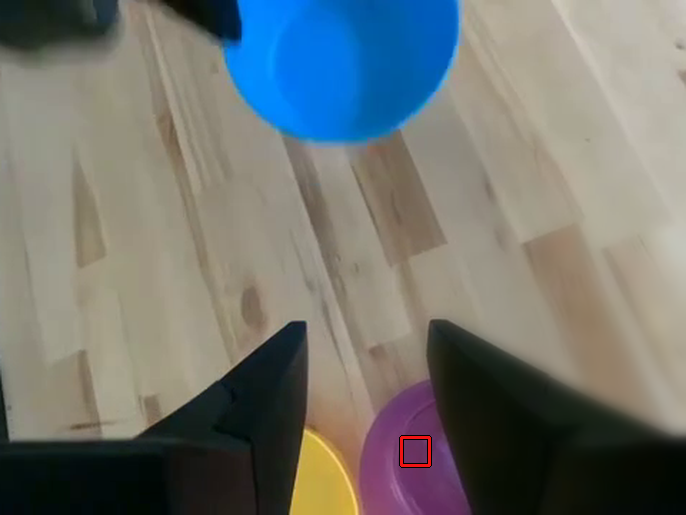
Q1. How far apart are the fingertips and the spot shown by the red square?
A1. roughly 231 millimeters

